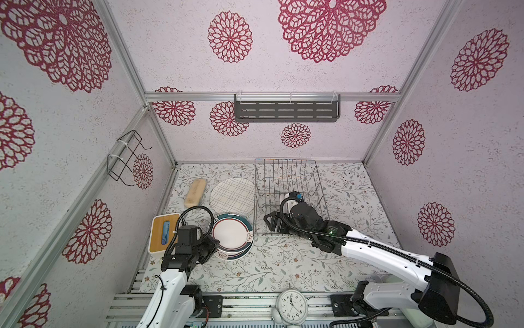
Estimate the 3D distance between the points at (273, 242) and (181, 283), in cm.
46.0
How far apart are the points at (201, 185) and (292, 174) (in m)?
0.512
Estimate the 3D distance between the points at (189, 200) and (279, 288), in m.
0.579
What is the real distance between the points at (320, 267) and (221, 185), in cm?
63.7
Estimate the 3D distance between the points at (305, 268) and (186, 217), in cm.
60.4
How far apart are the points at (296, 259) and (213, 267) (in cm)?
35.3
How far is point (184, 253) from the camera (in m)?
0.640
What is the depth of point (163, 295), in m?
0.496
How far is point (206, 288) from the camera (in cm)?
79.8
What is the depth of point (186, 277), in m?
0.579
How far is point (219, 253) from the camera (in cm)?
87.2
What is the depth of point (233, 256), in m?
0.869
